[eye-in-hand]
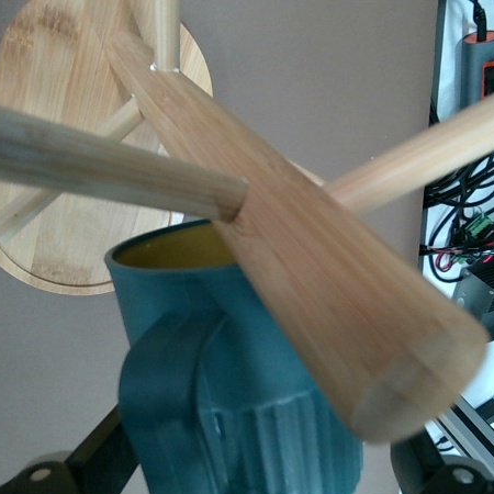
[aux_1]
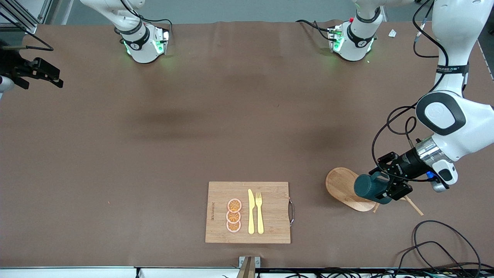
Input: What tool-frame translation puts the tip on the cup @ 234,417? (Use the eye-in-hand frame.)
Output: 0.2 inches to the left, then 1.2 inches up, then 2.1 inches back
